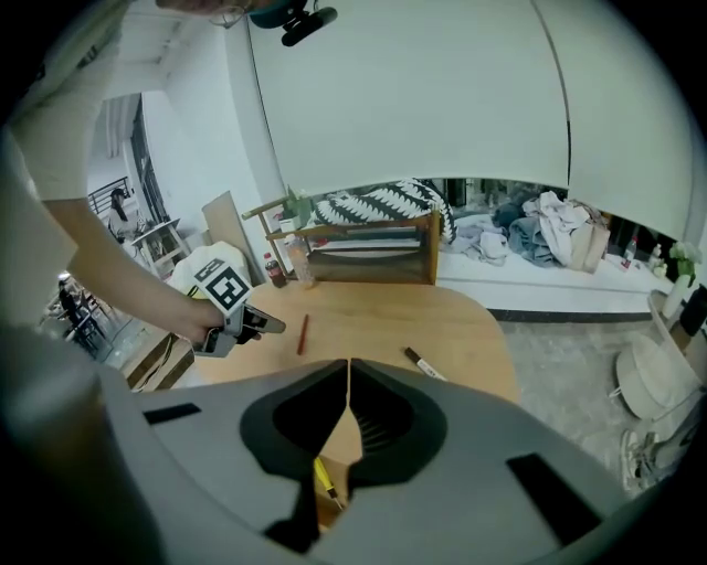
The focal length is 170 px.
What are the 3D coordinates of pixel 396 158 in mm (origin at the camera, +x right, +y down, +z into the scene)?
(232, -628, 733)

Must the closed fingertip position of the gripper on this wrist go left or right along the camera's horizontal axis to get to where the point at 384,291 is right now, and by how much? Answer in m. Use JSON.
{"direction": "right", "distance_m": 0.121}

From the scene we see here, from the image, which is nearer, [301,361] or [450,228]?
[301,361]

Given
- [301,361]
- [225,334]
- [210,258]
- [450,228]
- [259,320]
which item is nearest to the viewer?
[225,334]

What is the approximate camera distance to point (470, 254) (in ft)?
2.400

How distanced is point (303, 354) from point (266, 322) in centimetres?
15.4

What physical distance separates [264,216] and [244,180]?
11.61 inches

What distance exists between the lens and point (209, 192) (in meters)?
1.122

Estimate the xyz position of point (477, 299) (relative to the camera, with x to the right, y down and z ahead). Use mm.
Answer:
(703, 106, 796)

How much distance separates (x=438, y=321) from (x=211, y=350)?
1.646ft

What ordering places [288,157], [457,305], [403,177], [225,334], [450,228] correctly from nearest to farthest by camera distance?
[225,334], [457,305], [450,228], [403,177], [288,157]

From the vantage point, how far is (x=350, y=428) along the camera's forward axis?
24.4cm

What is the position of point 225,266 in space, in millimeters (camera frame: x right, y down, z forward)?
(-200, -22, 232)

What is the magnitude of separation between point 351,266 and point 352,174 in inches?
21.20

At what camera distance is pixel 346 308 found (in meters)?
0.524

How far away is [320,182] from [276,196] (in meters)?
0.353

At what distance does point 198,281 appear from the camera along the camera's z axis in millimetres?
208

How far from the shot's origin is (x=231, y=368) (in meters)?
0.391

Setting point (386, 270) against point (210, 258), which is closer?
point (386, 270)

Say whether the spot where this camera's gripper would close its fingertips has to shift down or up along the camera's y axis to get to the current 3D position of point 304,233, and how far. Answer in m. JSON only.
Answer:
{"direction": "up", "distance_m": 0.226}

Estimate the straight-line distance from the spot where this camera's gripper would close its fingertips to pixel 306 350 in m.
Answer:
0.351

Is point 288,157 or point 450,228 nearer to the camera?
point 450,228

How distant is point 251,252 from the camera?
51.25 inches

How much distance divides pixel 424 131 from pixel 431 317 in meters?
0.844

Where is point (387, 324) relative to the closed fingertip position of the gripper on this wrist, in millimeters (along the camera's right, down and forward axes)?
(104, 66, 328)

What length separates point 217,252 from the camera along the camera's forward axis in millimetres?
1269

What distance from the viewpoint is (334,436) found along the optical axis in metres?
0.235
